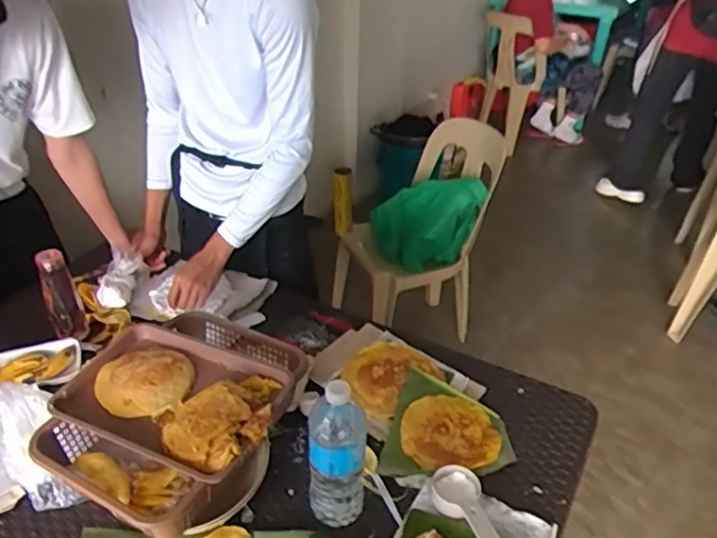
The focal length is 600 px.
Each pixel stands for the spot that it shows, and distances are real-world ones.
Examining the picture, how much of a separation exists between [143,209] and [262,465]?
69.1 cm

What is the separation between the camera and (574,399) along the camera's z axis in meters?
1.066

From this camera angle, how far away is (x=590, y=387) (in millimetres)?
2060

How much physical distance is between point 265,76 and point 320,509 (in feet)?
2.459

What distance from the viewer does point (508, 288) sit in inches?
96.41

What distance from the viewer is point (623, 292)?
2.466m

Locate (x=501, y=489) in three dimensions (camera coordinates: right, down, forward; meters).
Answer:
(0.215, 0.334, 0.918)

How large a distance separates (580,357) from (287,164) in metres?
1.471

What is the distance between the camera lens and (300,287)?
1324mm

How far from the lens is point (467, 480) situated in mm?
893

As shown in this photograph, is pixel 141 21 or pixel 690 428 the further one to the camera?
pixel 690 428

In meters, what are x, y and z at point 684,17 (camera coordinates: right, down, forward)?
(1.285, -0.993, 2.507)

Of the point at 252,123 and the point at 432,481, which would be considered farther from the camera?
the point at 252,123

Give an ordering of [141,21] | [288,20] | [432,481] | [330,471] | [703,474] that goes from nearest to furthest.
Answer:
[330,471], [432,481], [288,20], [141,21], [703,474]

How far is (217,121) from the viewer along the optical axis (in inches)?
46.97

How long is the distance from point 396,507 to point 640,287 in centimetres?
194.0

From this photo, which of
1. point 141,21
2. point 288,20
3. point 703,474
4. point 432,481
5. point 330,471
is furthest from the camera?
point 703,474

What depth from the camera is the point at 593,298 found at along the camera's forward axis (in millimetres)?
2435

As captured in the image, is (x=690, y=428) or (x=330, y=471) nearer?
(x=330, y=471)

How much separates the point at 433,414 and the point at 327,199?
1.767 m

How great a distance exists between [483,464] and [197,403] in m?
0.460

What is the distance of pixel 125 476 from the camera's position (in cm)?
78.5

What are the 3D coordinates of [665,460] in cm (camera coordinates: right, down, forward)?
(89.9, 56.3, 181.8)
